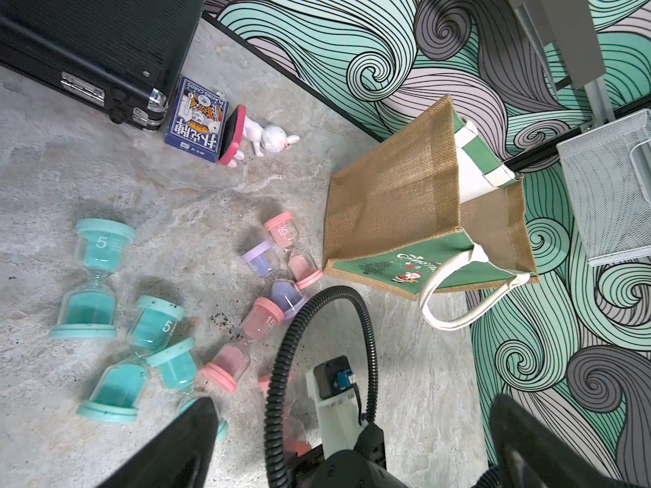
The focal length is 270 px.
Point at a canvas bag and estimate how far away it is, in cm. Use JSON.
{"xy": [427, 231], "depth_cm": 32.6}
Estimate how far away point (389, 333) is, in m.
0.528
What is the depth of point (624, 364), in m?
0.567
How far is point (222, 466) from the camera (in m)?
0.298
